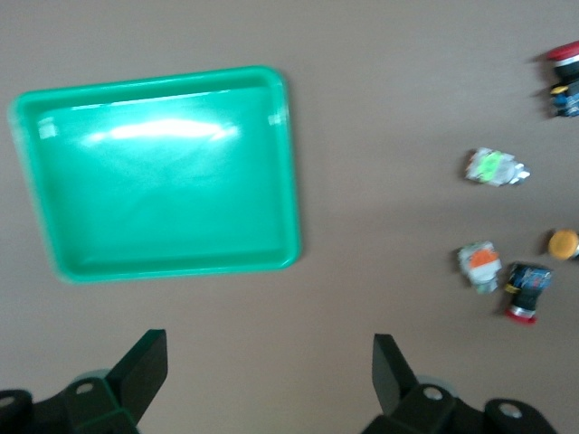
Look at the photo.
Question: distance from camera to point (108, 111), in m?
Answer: 0.440 metres

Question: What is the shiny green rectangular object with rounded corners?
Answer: It is a shallow plastic tray.

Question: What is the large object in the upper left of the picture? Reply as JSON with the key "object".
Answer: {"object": "tray"}

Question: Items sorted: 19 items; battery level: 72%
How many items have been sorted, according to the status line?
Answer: 19 items

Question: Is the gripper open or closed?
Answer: It is open.

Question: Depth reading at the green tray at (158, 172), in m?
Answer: 0.458 metres

